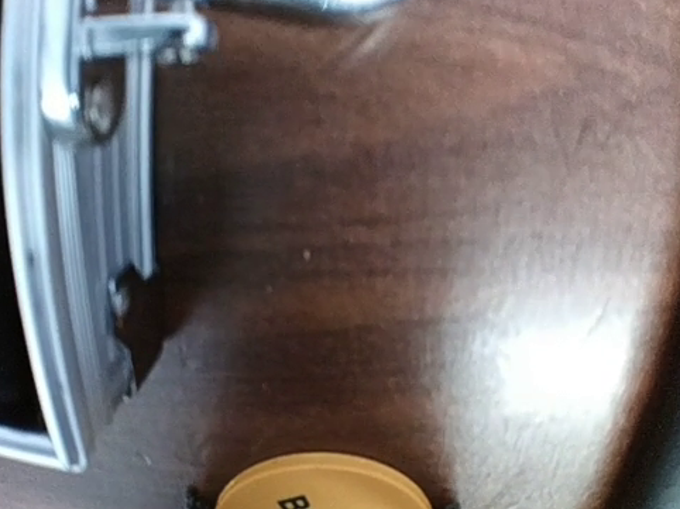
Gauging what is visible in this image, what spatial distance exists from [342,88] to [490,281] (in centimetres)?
3.7

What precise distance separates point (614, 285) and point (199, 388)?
0.075m

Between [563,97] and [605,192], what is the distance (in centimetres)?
1.7

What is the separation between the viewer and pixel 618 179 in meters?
0.067

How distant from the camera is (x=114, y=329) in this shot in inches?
2.17

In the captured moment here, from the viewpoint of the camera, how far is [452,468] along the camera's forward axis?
0.274ft

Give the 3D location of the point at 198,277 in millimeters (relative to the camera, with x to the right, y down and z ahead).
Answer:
(-22, 3, 73)

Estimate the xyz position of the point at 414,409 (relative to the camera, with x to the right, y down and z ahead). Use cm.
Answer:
(1.3, 2.7, 7.9)

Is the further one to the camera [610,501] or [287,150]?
[610,501]

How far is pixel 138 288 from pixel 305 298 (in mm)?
25

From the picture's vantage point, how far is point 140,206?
63 millimetres

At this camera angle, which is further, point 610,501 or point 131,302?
point 610,501

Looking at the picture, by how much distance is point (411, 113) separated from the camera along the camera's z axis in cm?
6.5

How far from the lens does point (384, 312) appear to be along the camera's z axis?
0.074 metres

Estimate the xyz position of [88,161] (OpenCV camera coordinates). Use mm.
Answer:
(-27, -10, 46)

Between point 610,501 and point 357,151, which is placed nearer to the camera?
point 357,151

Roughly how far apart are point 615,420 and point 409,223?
60 millimetres

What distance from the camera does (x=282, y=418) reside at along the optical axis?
0.080 meters

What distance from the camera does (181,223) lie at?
70 millimetres

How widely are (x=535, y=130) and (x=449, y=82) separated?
15mm

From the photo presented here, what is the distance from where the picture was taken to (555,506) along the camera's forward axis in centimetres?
8.7
